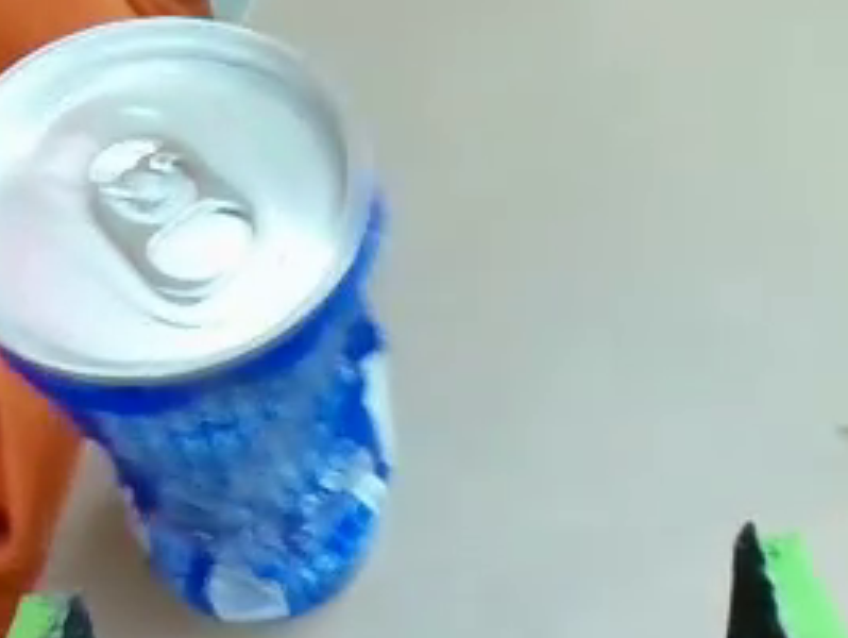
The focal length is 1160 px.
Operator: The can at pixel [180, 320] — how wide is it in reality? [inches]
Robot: 1.8
